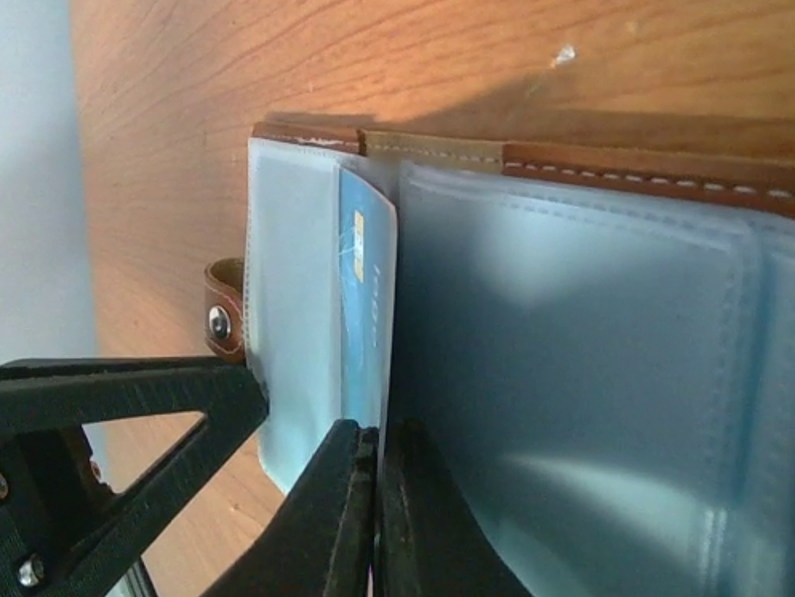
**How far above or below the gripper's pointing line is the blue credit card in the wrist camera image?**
Up by 0.024 meters

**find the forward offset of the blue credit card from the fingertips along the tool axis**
Roughly 0.031 meters

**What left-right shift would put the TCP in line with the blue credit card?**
Left by 0.003 meters

